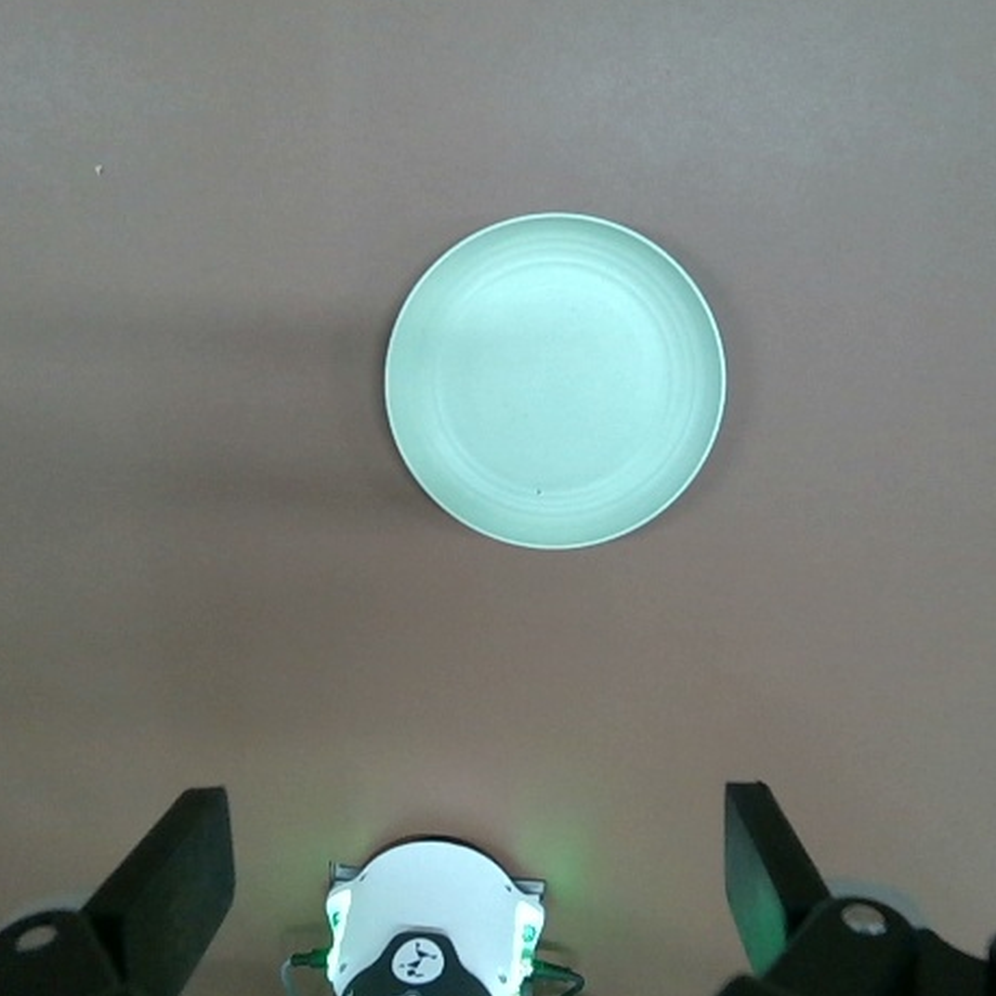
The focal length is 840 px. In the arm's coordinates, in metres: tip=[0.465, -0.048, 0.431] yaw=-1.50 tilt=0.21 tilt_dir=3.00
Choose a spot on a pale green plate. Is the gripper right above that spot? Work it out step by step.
Pale green plate: at (555, 373)
Going straight down, the gripper lands at: (539, 380)
Error right in the picture ≈ 0.010 m
Error up in the picture ≈ 0.005 m
Picture right, in the arm's axes = (cos(yaw), sin(yaw)) = (cos(-1.50), sin(-1.50)) = (0.071, -0.997)
Picture up, in the arm's axes = (-sin(yaw), cos(yaw)) = (0.997, 0.071)
Move = error right · picture right + error up · picture up = 0.010 · (0.071, -0.997) + 0.005 · (0.997, 0.071) = (0.006, -0.010) m
Target = tip + move = (0.465, -0.048) + (0.006, -0.010) = (0.471, -0.058) m
Length of the move = √(0.006² + (-0.010)²) = 0.012 m
Lined up (within 0.02 m)? 0.012 < 0.02, so yes
